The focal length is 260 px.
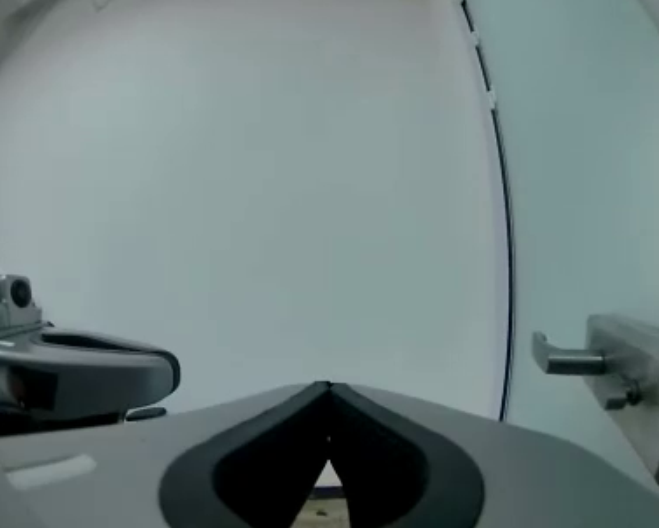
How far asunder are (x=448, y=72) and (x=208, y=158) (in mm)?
1064

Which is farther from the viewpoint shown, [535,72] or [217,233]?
[217,233]

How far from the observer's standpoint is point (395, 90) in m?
0.932

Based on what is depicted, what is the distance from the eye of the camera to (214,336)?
931mm

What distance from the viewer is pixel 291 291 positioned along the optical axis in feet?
3.037

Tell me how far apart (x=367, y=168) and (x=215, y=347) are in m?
0.872

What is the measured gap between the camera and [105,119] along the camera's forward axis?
969 mm

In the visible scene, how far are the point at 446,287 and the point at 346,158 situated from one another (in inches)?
23.31

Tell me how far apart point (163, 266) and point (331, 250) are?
661mm

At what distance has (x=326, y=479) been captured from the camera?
2.942ft

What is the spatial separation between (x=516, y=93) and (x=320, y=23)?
3.011 ft

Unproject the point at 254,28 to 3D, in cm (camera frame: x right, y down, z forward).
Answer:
(-36.3, -111.5, 97.7)

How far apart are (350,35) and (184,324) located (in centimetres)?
141.7

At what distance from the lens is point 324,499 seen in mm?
880

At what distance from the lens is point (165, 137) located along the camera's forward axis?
96.0 centimetres

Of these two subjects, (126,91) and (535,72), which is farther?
(126,91)

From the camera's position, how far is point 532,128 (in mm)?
632

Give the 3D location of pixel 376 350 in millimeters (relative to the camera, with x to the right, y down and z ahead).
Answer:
(167, 309, 907)

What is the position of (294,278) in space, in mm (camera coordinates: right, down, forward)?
(-124, 53, 926)

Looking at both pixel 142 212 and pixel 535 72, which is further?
pixel 142 212

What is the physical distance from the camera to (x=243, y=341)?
0.928 meters
